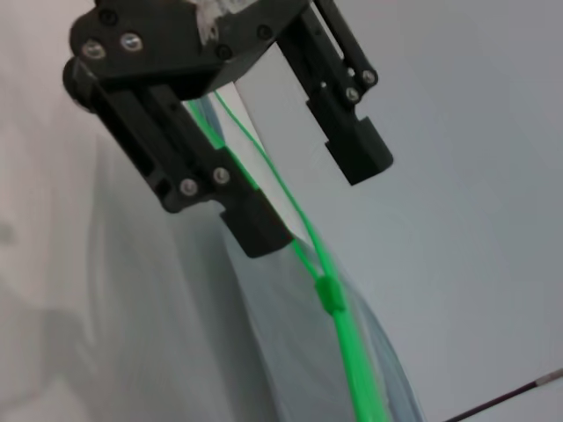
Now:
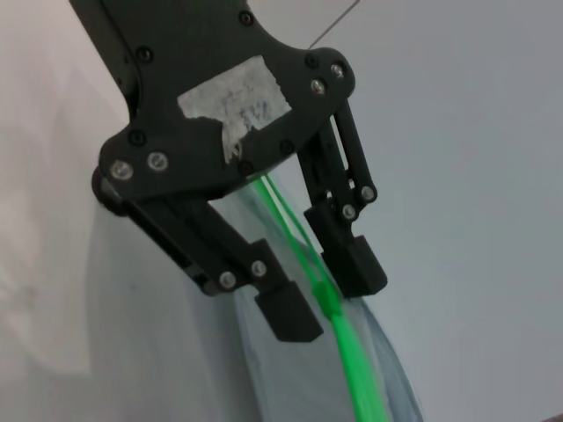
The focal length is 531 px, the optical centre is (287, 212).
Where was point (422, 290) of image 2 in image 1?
[417, 253]
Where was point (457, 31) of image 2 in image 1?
out of view
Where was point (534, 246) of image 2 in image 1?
[528, 203]
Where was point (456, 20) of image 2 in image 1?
out of view
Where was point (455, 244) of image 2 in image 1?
[449, 205]
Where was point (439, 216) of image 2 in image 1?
[432, 178]
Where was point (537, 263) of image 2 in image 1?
[531, 219]
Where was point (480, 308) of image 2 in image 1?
[475, 267]
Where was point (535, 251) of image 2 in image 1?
[529, 207]
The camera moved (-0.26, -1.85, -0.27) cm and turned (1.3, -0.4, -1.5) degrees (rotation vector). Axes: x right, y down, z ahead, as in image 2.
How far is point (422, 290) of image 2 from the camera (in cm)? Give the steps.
Same point in image 1: (417, 253)
Lens distortion: small
Without the rotation = (417, 253) rotated by (-1.3, 0.4, 1.5) degrees = (420, 269)
Disparity in y = 269 - 290 = -21 px
Pixels from centre = 269 - 212 = 57 px
Depth = (focal length · move down - pixels from centre · move ahead) / disparity = (531 · (-1.85) - 57 · (-0.27)) / (-21) = (-982.35 - (-15.39)) / (-21) = -966.96 / (-21) = 46.0 cm
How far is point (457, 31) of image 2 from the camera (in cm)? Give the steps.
Same point in image 1: out of view, so can't triangulate
Estimated depth ≈ 46.4 cm
